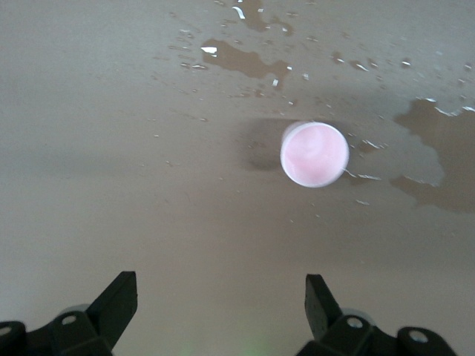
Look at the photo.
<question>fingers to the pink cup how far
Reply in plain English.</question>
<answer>roughly 25.0 centimetres</answer>
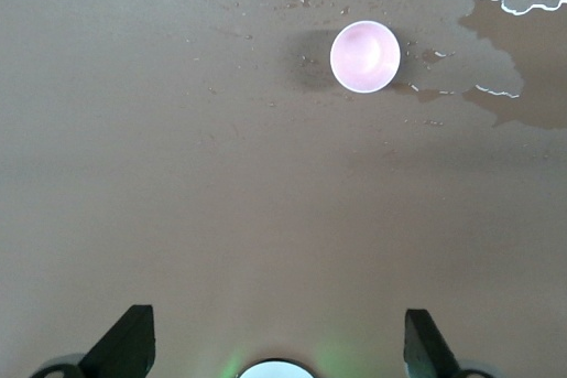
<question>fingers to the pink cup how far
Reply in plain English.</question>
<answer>roughly 40.0 centimetres</answer>
